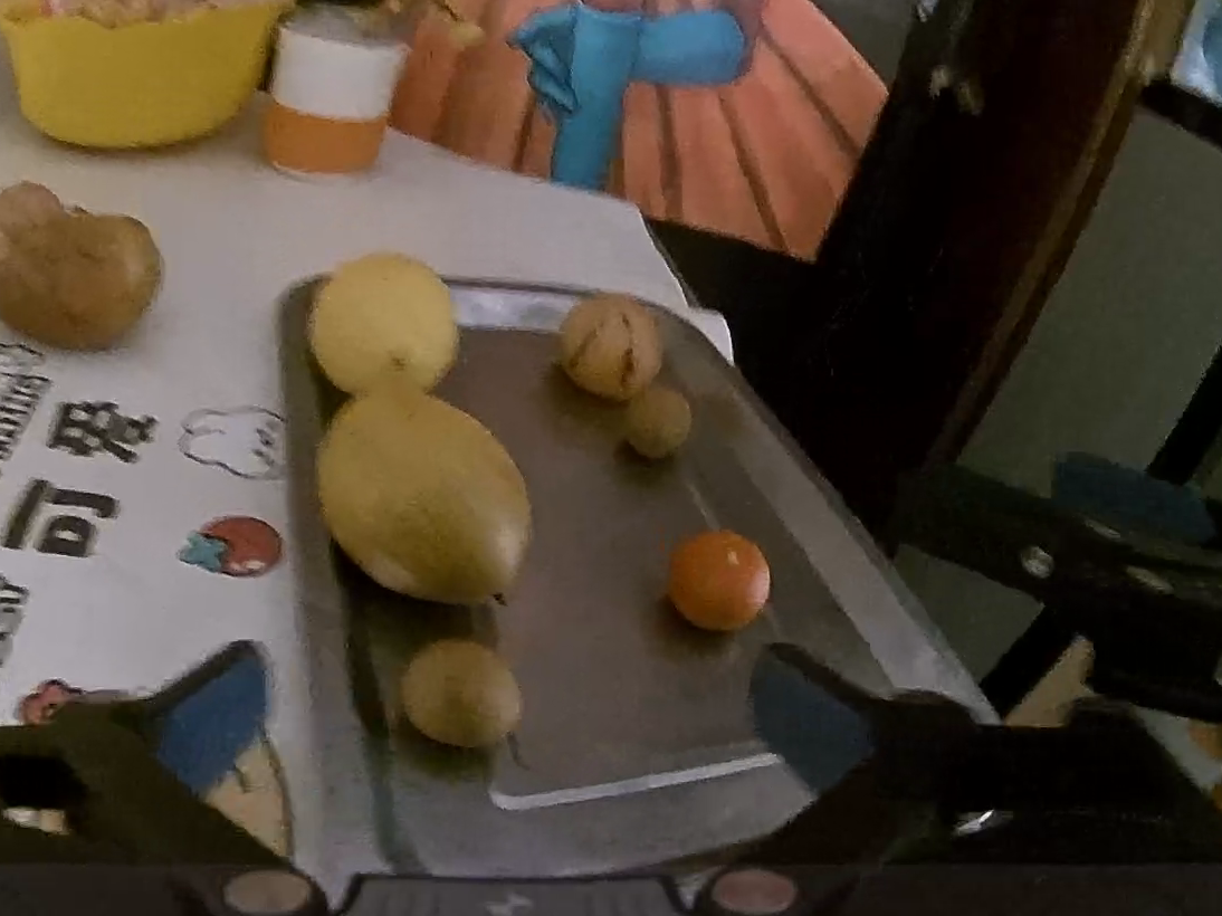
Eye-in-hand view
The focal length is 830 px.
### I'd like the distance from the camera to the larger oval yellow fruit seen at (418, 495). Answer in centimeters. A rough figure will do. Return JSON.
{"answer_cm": 22}

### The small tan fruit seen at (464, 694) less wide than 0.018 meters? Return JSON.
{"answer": false}

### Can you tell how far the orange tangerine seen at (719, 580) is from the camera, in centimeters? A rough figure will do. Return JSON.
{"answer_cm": 25}

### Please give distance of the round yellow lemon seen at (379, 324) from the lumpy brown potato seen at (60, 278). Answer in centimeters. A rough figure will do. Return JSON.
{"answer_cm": 12}

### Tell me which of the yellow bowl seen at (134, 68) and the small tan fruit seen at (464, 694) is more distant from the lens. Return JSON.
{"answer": "yellow bowl"}

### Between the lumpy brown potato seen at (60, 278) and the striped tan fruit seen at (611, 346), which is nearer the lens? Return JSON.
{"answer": "lumpy brown potato"}

